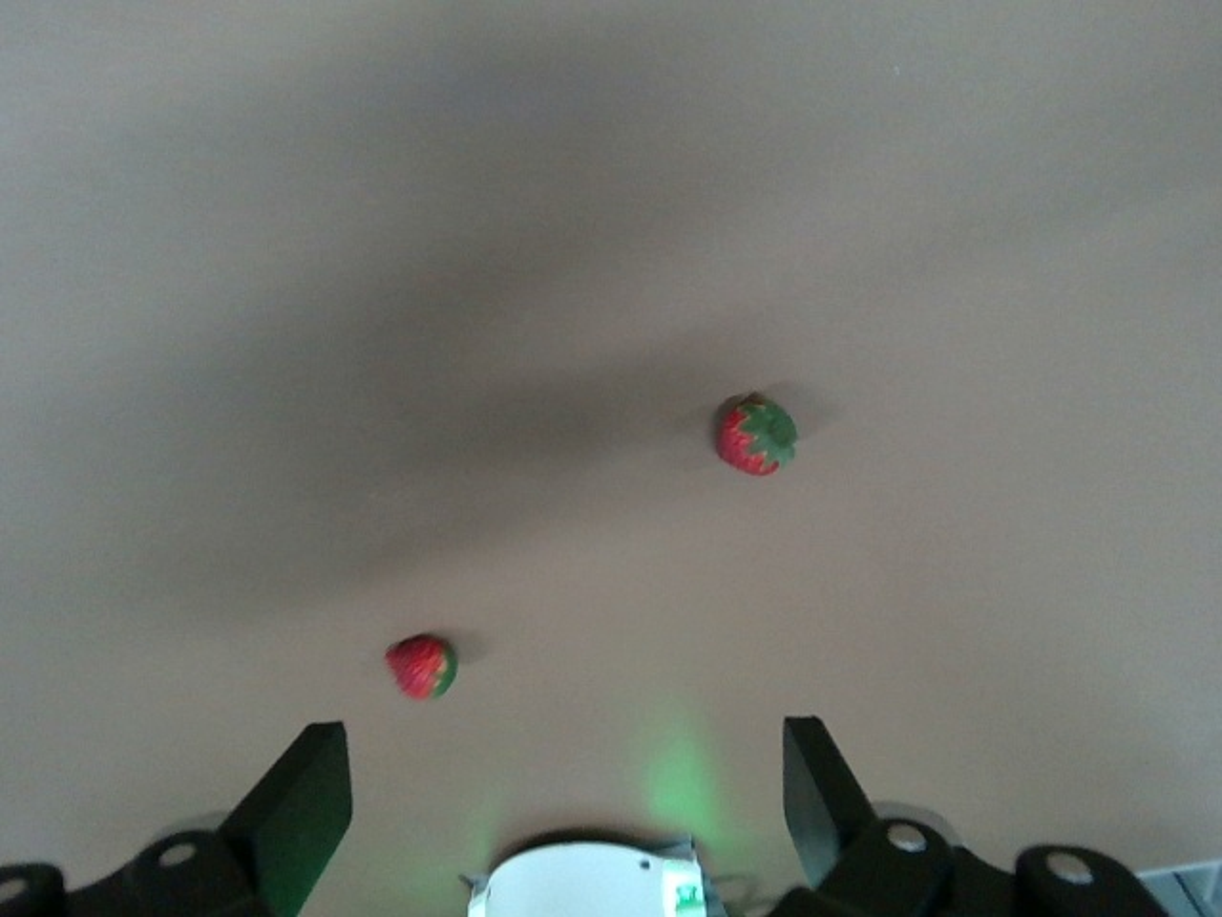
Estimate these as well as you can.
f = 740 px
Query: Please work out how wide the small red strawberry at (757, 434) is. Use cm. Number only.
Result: 3.4
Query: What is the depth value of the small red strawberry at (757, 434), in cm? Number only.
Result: 31.2
